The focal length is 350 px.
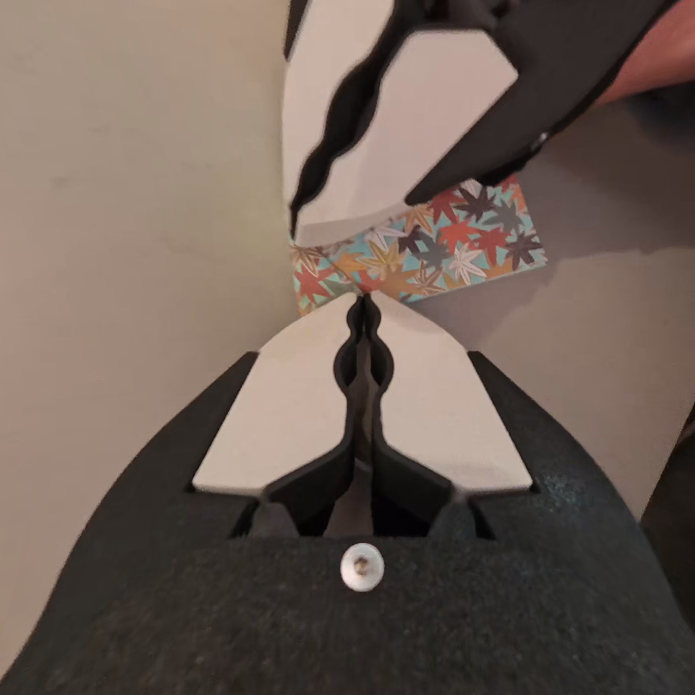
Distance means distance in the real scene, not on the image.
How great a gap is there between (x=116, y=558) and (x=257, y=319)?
0.098 meters

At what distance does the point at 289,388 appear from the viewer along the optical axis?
85 millimetres

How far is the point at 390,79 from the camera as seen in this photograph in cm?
8.7

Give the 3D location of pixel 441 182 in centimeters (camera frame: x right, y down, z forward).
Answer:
(2.6, -4.5, 9.0)

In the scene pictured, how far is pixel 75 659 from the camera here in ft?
0.152

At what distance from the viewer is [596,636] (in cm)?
4.4

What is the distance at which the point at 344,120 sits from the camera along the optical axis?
4.24 inches

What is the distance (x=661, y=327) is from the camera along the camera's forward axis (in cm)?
14.9

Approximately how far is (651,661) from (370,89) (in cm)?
13.6

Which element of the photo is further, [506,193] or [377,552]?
[506,193]

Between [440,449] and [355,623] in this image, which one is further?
[440,449]

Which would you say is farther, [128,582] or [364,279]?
[364,279]

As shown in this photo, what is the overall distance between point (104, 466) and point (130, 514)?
0.317 ft

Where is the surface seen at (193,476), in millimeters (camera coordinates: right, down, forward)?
(-28, 23, 69)

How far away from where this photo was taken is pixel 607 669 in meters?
0.041

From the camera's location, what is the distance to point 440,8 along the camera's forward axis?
9.6cm

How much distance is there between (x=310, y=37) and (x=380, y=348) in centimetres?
9.2

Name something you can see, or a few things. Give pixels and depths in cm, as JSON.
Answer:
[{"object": "beige counter", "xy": [107, 174], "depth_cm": 14.7}]
